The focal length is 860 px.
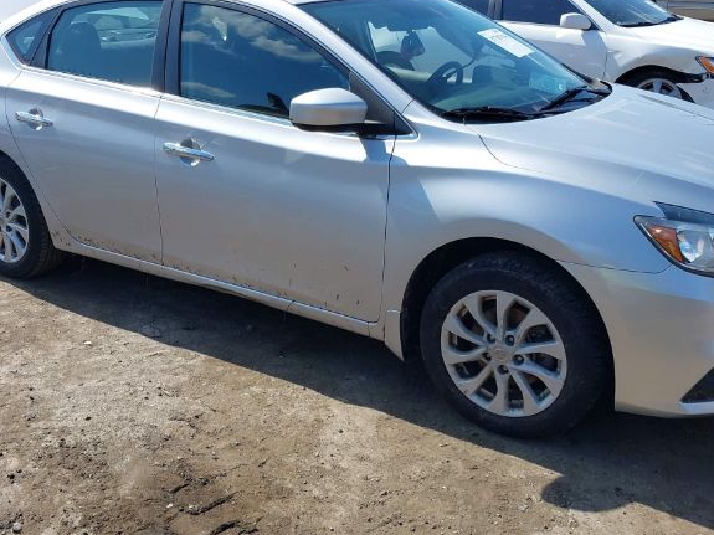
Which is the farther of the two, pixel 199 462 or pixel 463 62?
pixel 463 62

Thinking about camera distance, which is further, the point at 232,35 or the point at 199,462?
the point at 232,35

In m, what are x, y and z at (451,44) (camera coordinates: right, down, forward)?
(0.45, -1.07, 4.08)

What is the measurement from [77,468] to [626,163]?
7.74 ft

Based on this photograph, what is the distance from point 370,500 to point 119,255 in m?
2.03

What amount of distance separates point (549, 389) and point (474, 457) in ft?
1.27

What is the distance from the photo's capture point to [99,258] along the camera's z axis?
14.8 ft

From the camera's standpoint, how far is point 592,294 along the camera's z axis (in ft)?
9.92

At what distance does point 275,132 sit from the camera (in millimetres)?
3692

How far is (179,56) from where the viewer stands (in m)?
4.06

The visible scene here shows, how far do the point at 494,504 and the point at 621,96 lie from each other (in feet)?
7.09

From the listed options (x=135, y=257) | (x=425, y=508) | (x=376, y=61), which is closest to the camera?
(x=425, y=508)

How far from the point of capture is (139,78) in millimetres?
4172

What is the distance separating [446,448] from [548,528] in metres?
0.57

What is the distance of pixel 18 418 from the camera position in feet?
11.9

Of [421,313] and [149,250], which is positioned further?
[149,250]

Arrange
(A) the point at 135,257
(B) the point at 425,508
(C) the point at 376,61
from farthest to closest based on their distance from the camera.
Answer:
(A) the point at 135,257, (C) the point at 376,61, (B) the point at 425,508

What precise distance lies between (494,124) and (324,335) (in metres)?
1.48

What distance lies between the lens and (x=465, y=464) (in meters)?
3.26

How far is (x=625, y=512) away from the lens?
2996 mm

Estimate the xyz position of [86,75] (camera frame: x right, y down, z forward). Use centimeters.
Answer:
(-139, -99, 440)

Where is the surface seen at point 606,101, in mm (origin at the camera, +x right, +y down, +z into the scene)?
(1178, -785, 4021)

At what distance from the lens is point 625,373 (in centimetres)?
307
